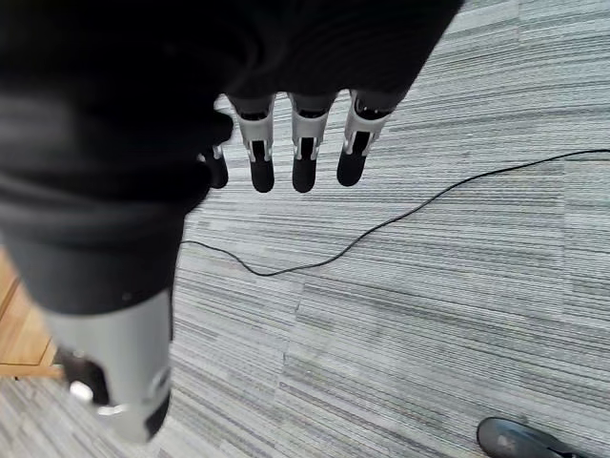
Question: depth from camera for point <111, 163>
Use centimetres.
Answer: 5.0

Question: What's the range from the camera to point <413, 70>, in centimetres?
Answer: 7.9

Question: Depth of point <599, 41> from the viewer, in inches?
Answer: 21.1

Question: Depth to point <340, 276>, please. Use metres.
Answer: 0.661

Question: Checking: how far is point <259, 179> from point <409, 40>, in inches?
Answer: 5.3

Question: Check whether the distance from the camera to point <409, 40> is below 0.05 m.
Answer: nope

